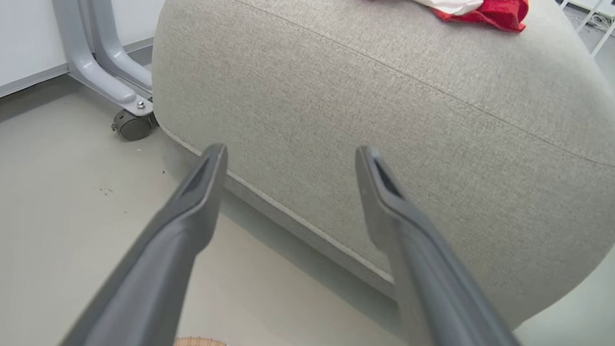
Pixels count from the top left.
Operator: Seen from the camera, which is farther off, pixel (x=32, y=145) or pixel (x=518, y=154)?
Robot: pixel (x=32, y=145)
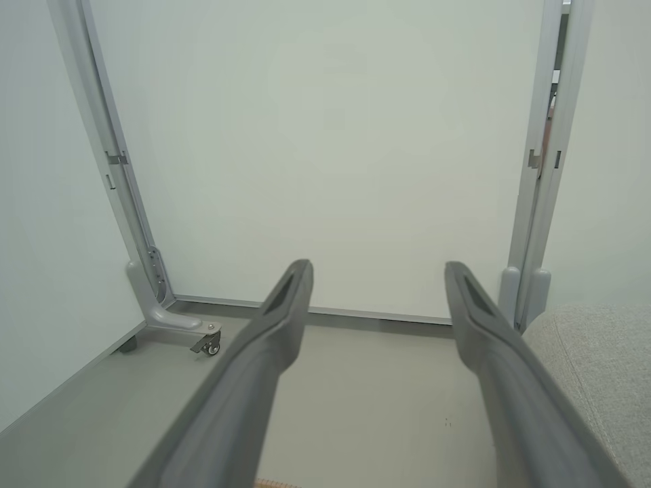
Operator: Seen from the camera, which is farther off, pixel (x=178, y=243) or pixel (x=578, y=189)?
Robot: pixel (x=178, y=243)
